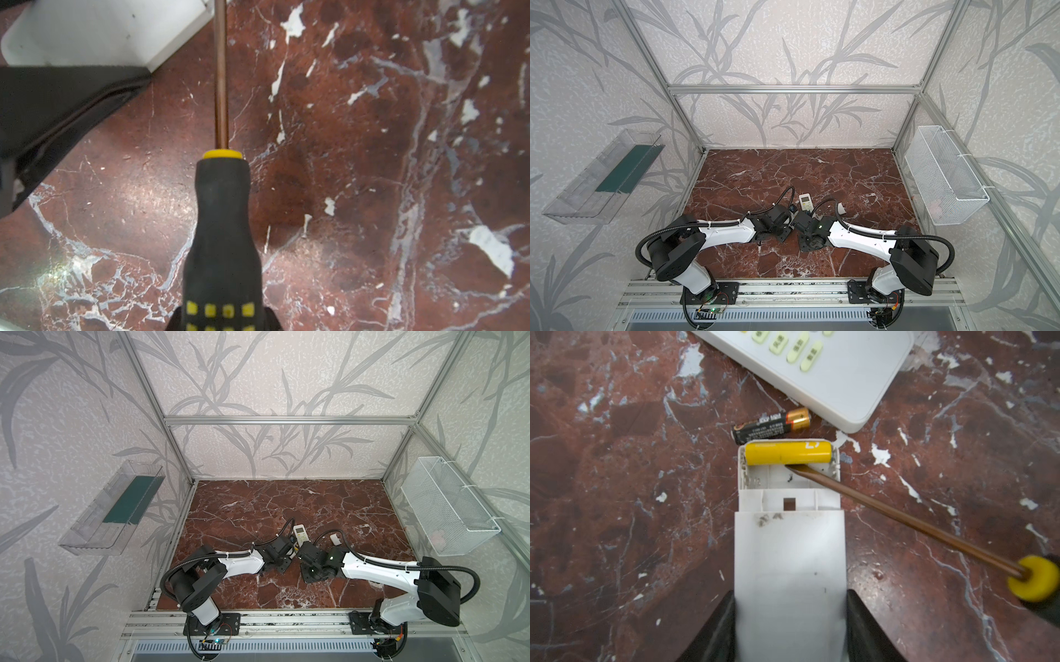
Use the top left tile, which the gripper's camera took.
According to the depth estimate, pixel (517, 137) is 12.7 centimeters from the camera.
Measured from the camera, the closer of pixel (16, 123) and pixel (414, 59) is pixel (16, 123).
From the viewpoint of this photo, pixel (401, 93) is 12.4 centimeters away.
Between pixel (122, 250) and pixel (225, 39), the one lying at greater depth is pixel (122, 250).
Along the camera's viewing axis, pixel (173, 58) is 12.1 centimeters out.
